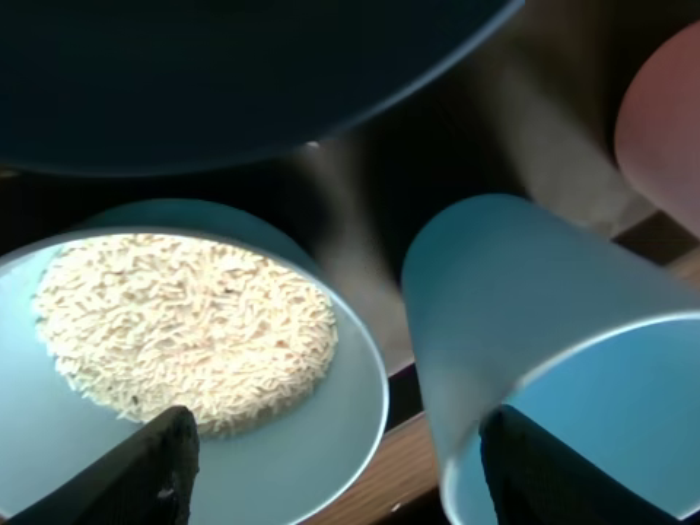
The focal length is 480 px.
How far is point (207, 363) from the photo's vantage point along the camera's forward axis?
160 millimetres

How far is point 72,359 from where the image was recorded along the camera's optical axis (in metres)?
0.154

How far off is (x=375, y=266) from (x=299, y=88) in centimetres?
7.5

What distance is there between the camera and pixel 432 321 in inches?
4.89

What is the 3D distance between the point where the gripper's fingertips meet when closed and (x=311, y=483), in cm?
7.2

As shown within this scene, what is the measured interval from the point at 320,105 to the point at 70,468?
139 millimetres

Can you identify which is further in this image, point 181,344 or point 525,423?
point 181,344

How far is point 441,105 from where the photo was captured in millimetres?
140

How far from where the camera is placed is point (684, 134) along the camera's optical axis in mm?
120

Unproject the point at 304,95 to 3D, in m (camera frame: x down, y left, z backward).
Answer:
(-0.035, 0.010, -0.100)

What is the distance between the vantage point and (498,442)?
8.7 centimetres

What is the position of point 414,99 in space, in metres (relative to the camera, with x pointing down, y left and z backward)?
(-0.047, -0.019, -0.138)

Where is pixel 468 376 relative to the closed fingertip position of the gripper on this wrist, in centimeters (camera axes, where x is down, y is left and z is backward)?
(-1.0, -2.8, -0.5)

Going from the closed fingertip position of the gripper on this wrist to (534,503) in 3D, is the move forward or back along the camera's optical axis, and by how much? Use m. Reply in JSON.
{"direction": "back", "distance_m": 0.022}

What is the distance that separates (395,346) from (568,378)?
2.43 inches

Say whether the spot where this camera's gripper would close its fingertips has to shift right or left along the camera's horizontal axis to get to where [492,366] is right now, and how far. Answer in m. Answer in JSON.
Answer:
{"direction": "right", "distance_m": 0.031}

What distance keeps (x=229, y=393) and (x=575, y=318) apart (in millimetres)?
122

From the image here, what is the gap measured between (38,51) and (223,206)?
55 millimetres

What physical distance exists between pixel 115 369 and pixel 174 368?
0.062 feet

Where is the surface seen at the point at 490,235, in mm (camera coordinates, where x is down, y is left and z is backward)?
(-7, -38, -129)

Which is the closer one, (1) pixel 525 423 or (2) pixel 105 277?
(1) pixel 525 423

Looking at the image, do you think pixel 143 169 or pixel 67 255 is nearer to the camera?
pixel 143 169

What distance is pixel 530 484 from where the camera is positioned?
0.075 meters

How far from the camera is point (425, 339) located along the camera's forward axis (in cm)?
12.8

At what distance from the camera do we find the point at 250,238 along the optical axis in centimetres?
11.2

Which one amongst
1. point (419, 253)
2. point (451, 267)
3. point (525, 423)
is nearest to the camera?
point (525, 423)

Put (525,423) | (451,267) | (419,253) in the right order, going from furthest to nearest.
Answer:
(419,253)
(451,267)
(525,423)
